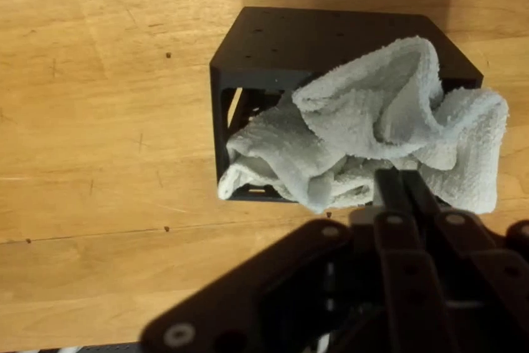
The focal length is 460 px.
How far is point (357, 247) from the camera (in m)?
0.123
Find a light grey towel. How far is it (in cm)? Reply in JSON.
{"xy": [372, 118], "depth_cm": 20.3}
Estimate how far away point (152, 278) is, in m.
0.461
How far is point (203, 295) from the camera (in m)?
0.096
